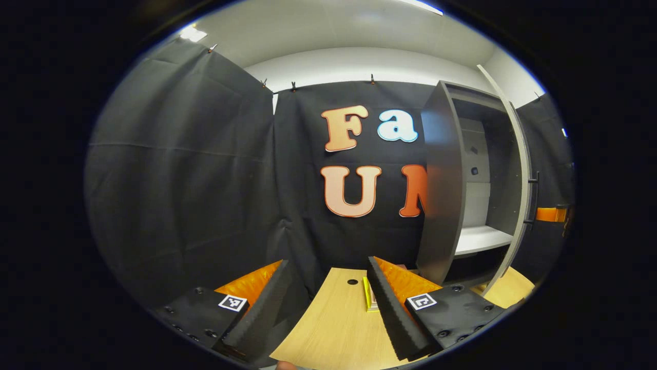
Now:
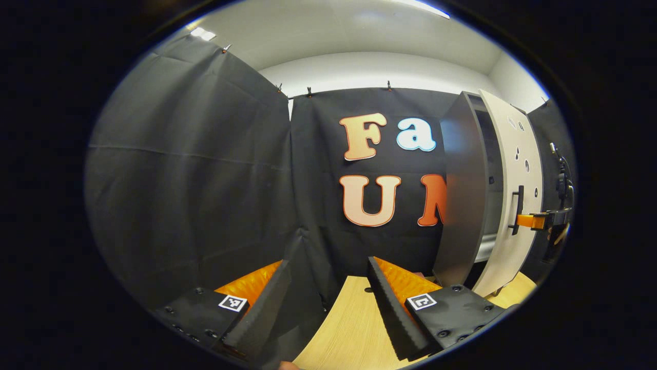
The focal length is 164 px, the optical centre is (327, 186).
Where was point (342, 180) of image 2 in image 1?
[323, 171]
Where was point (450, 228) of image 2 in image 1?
[432, 220]
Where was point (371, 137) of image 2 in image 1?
[352, 128]
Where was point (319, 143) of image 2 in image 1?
[301, 136]
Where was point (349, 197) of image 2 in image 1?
[330, 188]
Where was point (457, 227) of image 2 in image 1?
[438, 219]
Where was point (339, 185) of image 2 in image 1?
[320, 176]
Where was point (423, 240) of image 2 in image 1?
[405, 232]
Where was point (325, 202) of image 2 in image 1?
[307, 194]
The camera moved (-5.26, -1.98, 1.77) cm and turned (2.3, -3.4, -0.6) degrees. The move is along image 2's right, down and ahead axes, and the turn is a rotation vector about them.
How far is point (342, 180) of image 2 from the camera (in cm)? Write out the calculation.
Same point in image 1: (323, 171)
Lens distortion: small
Corrected for the turn = (323, 171) rotated by (-2.3, 3.4, 0.6) degrees = (333, 178)
Parallax in x = 333 - 342 = -9 px, too small to triangulate
Depth by eye ≈ 97.3 cm
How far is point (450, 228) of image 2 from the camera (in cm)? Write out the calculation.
Same point in image 1: (432, 220)
Lens distortion: too large to triangulate
Depth by eye ≈ 57.0 cm
